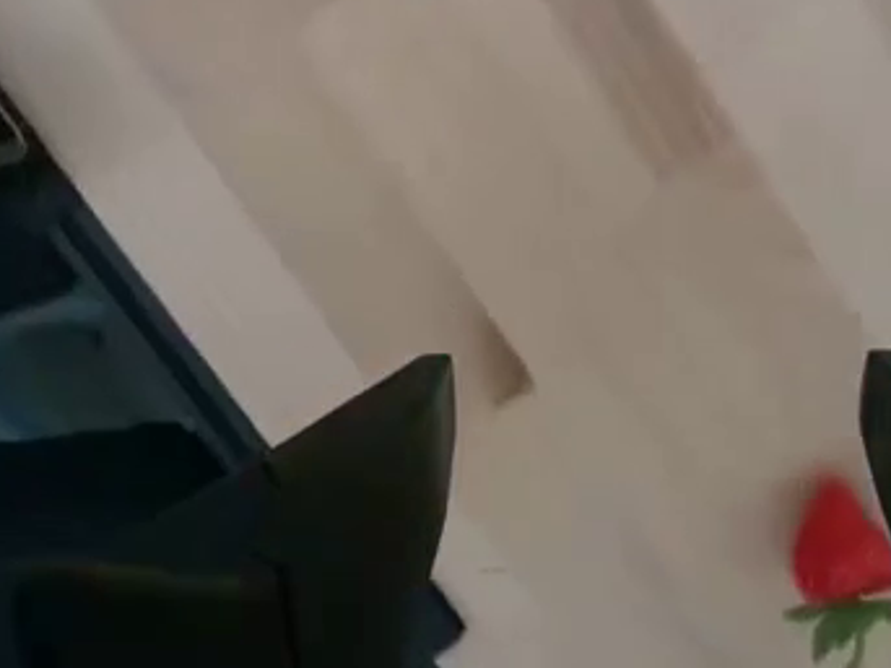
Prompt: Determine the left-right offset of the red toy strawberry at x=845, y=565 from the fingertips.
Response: Right: 7.0 cm.

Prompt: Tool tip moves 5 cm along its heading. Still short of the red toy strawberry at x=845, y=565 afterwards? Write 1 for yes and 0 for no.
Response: 1

